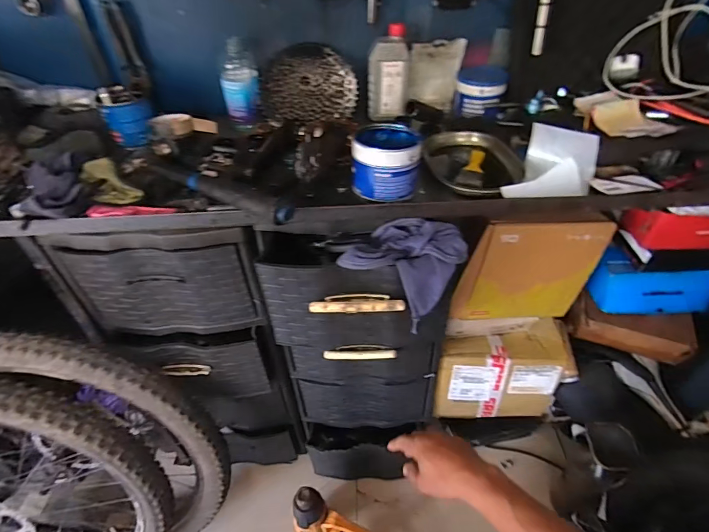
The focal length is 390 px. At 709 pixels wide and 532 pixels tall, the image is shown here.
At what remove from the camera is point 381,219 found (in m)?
0.587

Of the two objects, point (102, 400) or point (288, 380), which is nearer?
point (288, 380)

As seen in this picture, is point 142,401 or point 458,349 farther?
point 458,349

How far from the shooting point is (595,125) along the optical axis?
670 millimetres

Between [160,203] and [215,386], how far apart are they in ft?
1.423

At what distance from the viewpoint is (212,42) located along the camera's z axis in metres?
0.782

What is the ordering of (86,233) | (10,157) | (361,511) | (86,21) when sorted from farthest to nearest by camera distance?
(361,511) > (86,21) > (10,157) > (86,233)

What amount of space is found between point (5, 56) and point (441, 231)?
34.83 inches

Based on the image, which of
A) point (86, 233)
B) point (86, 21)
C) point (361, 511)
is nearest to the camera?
point (86, 233)

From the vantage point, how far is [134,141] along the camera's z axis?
0.785m

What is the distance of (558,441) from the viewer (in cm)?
116.5

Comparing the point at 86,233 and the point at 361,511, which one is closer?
the point at 86,233

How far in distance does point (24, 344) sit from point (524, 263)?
2.951 ft

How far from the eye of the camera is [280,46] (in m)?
0.804

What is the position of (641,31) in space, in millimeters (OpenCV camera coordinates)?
(551, -450, 754)

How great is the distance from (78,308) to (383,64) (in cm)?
74.7

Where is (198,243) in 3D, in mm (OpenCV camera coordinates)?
(-248, -35, 627)

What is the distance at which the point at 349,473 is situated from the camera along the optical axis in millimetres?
1091

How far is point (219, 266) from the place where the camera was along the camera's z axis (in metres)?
0.656

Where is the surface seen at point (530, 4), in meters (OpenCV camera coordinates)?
(0.327, -0.486, 0.732)

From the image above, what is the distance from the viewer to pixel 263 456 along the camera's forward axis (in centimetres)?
108.4

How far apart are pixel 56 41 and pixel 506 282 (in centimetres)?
101.3

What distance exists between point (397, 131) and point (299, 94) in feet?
0.859
